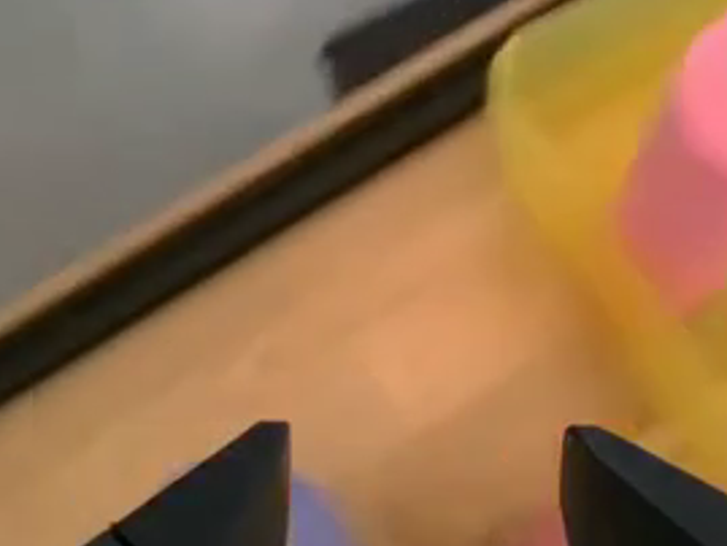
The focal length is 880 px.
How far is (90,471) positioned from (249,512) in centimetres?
27.6

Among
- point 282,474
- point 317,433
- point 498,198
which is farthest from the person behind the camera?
point 498,198

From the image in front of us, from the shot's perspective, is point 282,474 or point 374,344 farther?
point 374,344

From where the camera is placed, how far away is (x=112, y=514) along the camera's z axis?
0.33 meters

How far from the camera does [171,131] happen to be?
1.33 metres

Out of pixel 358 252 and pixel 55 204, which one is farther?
pixel 55 204

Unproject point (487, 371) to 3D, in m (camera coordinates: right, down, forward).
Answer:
(0.048, 0.039, 0.342)

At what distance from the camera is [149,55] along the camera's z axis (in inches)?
54.36

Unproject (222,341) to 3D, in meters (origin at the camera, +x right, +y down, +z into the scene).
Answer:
(-0.057, 0.028, 0.349)

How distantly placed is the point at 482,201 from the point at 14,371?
0.20 metres

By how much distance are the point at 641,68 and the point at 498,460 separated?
0.579 ft

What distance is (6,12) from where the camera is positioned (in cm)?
141.7

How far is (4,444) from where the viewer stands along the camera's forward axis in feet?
1.11

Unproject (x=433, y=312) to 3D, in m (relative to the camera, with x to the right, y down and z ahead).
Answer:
(0.028, 0.016, 0.350)

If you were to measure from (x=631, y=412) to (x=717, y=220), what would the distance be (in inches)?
4.57

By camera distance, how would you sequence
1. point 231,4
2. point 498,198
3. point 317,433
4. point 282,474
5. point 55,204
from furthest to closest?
point 231,4
point 55,204
point 498,198
point 317,433
point 282,474

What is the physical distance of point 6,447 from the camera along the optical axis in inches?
13.27

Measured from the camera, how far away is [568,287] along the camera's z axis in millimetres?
352

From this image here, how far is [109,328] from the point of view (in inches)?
13.53

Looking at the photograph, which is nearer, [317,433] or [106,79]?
[317,433]

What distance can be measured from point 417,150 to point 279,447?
289mm

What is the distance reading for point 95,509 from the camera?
32.8 centimetres

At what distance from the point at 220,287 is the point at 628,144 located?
18.0cm
